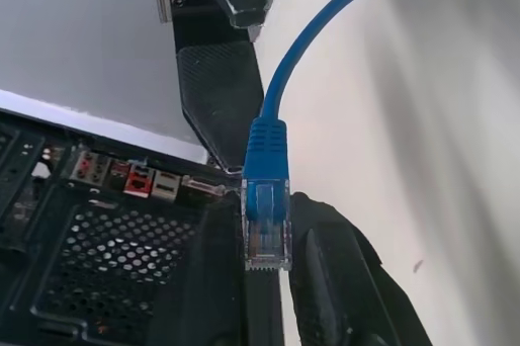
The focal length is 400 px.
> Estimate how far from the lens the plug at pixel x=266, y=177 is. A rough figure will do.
Approximately 3 inches.
